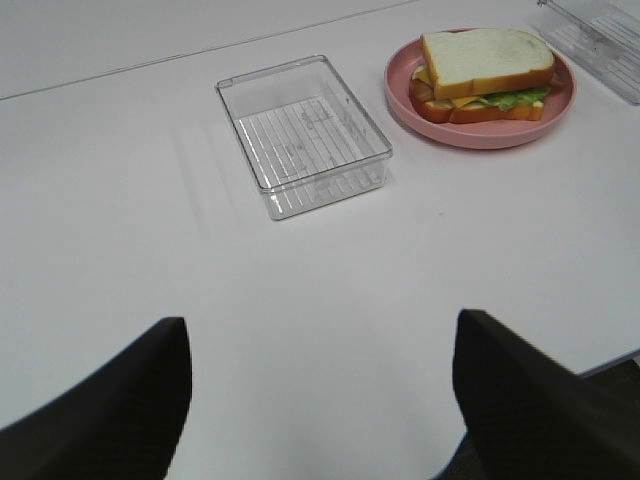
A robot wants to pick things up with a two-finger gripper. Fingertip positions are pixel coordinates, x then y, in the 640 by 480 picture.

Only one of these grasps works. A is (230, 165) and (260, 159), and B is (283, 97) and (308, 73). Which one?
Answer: A

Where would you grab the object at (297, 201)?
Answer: [[333, 131], [384, 125]]

